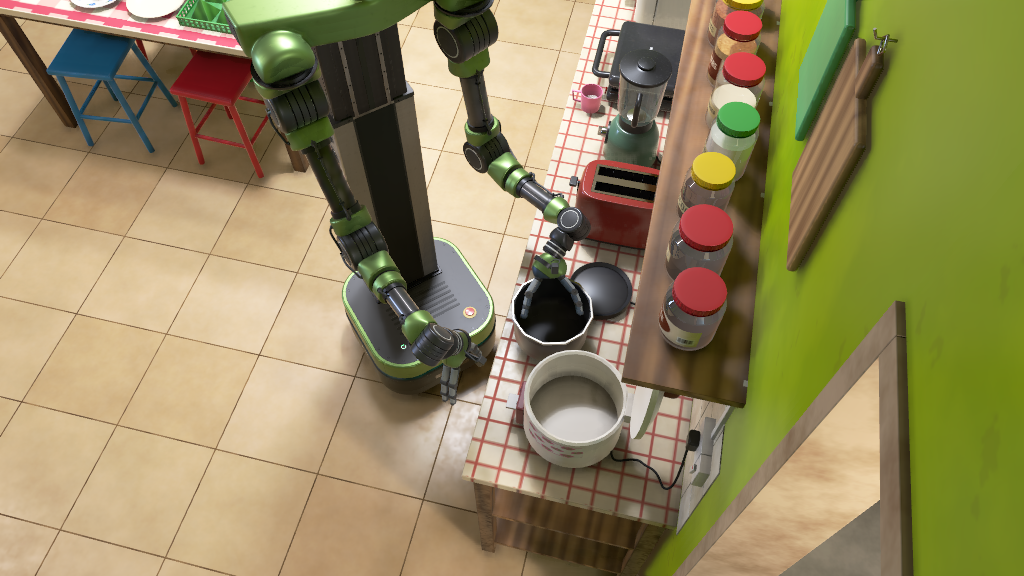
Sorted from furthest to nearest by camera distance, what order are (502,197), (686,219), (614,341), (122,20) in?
1. (502,197)
2. (122,20)
3. (614,341)
4. (686,219)

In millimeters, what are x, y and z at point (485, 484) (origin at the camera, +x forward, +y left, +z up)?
(1945, 66, -490)

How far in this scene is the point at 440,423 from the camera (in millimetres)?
2858

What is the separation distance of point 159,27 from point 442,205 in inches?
50.25

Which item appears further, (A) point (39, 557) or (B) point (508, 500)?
(A) point (39, 557)

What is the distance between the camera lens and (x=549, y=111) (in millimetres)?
3693

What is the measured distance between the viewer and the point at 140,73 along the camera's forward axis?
382.5 cm

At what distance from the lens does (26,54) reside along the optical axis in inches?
128.35

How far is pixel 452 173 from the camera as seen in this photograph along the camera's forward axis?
349.0 cm

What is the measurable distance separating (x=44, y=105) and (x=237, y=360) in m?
1.788

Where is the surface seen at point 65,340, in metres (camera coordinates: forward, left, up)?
(3.038, 1.740, -0.205)

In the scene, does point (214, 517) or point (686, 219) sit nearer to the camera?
point (686, 219)

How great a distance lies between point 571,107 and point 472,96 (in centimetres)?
68.7

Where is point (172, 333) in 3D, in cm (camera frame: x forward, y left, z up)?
(305.5, 133.1, -17.8)

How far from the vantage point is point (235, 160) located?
352.8cm

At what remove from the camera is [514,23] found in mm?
4024

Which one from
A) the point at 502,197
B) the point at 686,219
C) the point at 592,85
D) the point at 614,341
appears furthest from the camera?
the point at 502,197

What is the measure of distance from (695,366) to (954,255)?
2.559 ft

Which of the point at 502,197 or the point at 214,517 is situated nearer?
the point at 214,517

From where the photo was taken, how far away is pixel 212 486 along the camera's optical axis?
2.732 m

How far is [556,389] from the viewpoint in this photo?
2.004 m

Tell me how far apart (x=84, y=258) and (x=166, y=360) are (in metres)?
0.654

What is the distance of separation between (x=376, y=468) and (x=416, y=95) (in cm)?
184.8
